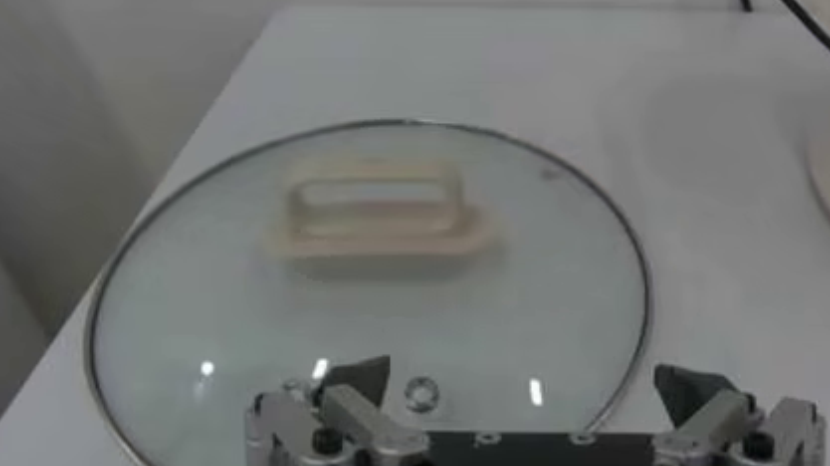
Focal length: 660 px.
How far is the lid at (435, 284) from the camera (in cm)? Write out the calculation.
Real span ≈ 27.9 cm
Edge pixels: (89, 372), (633, 234)
Apparent span = √((633 - 89)² + (372 - 234)²) = 561 px
Depth = focal length · real span / apparent span = 660 · 27.9 / 561 = 32.8 cm
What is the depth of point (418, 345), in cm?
30.8
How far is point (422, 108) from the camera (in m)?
0.483
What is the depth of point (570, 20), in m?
0.611
